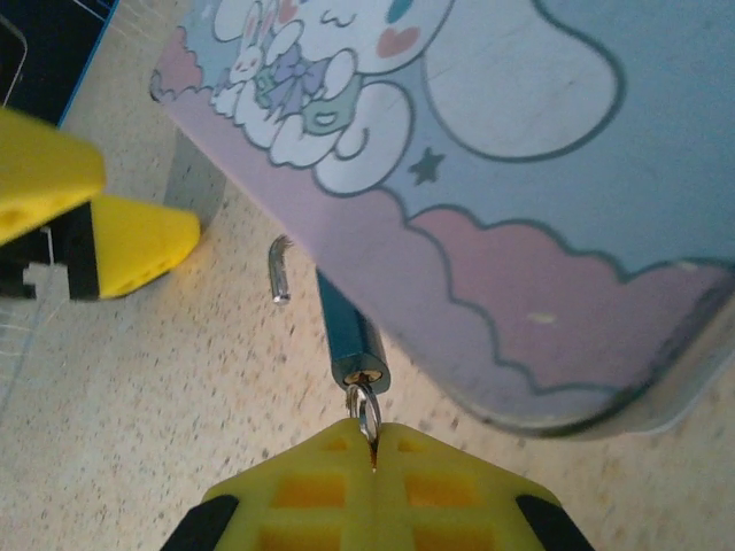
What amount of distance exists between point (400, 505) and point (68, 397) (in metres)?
0.318

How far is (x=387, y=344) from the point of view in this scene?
0.152 meters

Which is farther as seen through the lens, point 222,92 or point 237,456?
point 237,456

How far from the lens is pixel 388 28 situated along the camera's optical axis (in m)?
0.081

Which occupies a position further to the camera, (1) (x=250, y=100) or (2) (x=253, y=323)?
(2) (x=253, y=323)

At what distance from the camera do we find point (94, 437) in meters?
0.260

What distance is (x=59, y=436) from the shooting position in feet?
0.949

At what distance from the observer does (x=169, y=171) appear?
308 mm

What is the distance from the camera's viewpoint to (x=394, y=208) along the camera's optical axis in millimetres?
70

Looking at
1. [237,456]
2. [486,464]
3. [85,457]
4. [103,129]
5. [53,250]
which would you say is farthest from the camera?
[103,129]

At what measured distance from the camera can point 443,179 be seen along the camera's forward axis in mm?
66

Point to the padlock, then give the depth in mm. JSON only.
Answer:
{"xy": [345, 333], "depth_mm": 99}

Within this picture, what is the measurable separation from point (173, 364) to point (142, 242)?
67mm

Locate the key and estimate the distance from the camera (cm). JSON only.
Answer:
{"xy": [365, 413], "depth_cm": 9.2}

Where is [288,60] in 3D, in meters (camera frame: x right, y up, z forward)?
(-0.018, 0.049, 0.099)

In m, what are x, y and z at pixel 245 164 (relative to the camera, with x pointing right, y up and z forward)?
(-0.027, 0.025, 0.097)

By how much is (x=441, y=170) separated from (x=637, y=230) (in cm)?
2.7

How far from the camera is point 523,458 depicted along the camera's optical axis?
115 millimetres
